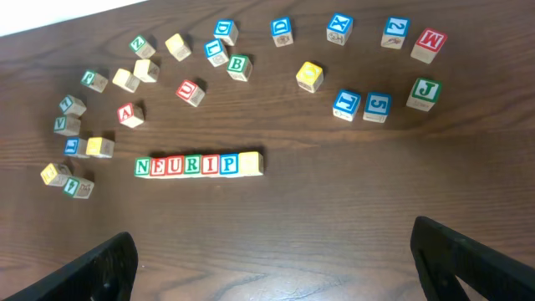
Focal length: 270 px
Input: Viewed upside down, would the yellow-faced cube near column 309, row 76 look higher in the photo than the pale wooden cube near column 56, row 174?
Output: No
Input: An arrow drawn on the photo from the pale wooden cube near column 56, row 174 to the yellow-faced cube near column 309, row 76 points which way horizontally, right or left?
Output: Right
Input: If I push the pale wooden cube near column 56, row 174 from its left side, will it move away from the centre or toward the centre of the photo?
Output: Toward the centre
